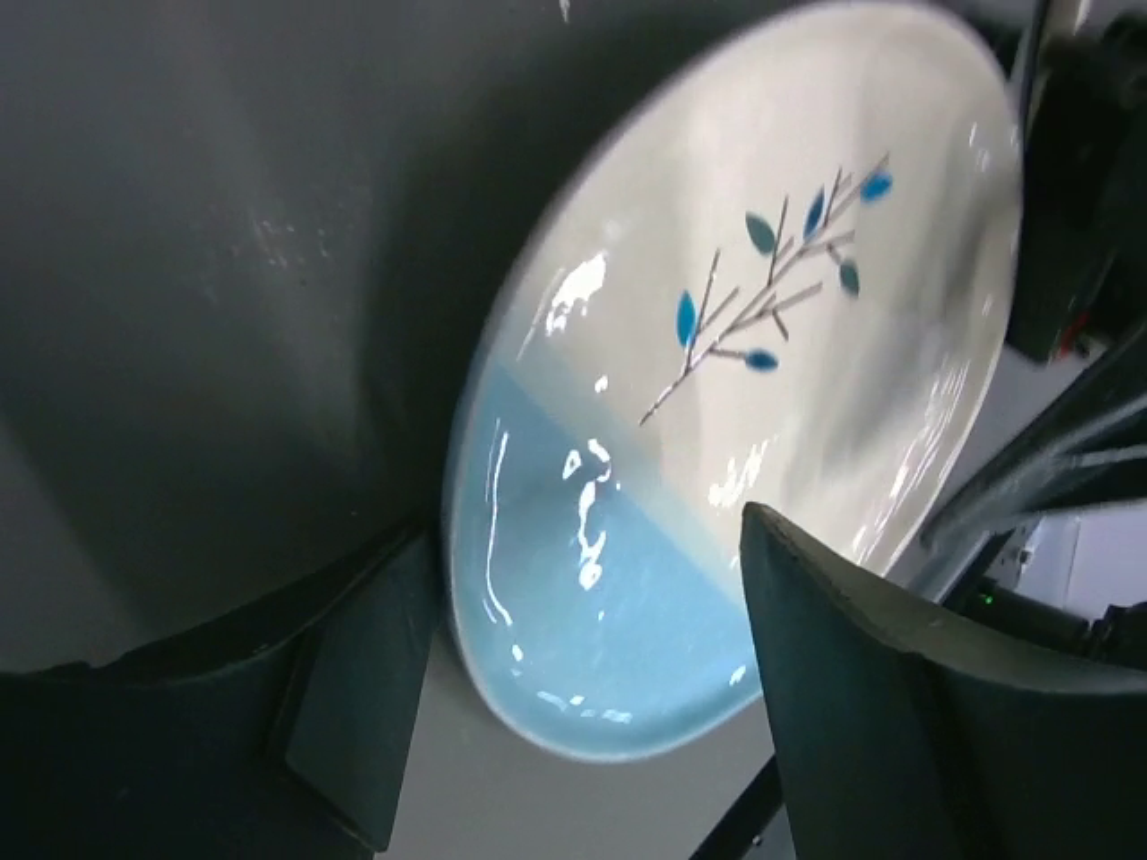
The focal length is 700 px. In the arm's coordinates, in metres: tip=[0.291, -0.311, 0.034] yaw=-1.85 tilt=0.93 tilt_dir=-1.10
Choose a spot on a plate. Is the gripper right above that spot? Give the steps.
Plate: pixel (755, 309)
Going straight down, the gripper lands at: (556, 508)
Error right in the picture: about 0.057 m
Error up in the picture: about 0.040 m
Picture right, in the arm's axes = (cos(yaw), sin(yaw)) = (cos(-1.85), sin(-1.85)) = (-0.276, -0.961)
Picture up, in the arm's axes = (-sin(yaw), cos(yaw)) = (0.961, -0.276)
Move = error right * picture right + error up * picture up = 0.057 * (-0.276, -0.961) + 0.040 * (0.961, -0.276) = (0.023, -0.066) m
Goal = tip + move = (0.291, -0.311) + (0.023, -0.066) = (0.314, -0.377) m
Distance to move = sqrt(0.023^2 + (-0.066)^2) = 0.070 m
Lined up (within 0.02 m)? 0.070 >= 0.02, so no
